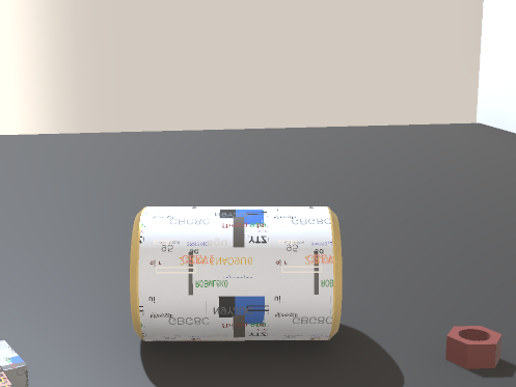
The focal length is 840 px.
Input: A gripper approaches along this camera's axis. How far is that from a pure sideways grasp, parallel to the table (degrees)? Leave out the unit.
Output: 12
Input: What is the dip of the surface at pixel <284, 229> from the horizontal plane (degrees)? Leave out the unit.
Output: 34
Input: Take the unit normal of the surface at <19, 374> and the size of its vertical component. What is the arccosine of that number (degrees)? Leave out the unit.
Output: 90
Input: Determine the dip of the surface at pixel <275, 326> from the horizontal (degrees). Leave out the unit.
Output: 58
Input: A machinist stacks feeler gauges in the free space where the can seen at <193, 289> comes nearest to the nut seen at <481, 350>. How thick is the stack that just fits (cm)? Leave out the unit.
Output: 5.6
